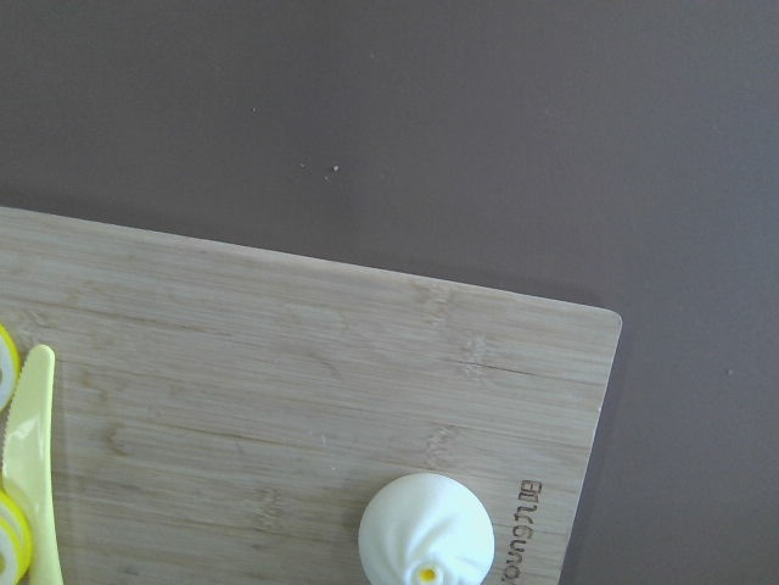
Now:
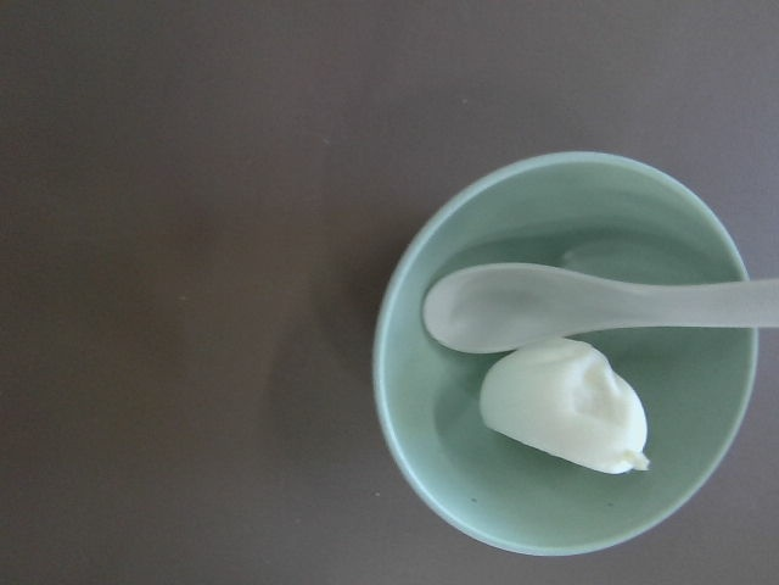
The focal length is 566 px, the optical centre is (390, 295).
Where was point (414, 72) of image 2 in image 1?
out of view
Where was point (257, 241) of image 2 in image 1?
out of view
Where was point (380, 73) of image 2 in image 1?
out of view
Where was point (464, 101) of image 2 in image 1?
out of view
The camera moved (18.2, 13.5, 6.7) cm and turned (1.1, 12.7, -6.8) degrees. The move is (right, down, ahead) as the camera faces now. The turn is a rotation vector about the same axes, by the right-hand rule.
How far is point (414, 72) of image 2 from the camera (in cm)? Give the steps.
In image 1: out of view, so can't triangulate
Estimated depth ≈ 20.9 cm
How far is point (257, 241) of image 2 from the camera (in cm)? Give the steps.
In image 1: out of view, so can't triangulate
Estimated depth ≈ 20.8 cm
